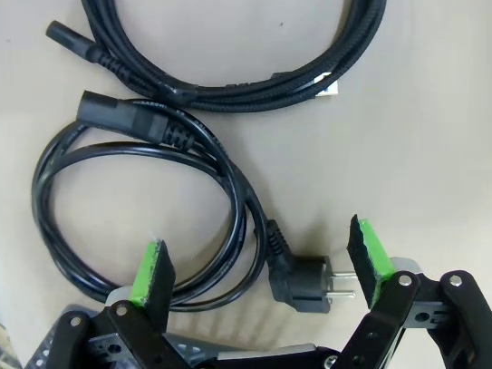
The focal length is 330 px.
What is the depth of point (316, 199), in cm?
19.4
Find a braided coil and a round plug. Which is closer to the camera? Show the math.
Braided coil: pixel (236, 33), depth ~ 16.3 cm
Round plug: pixel (304, 282), depth ~ 18.3 cm
Depths: 16.3 < 18.3
Answer: braided coil
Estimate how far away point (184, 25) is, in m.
0.160
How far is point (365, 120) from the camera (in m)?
0.179
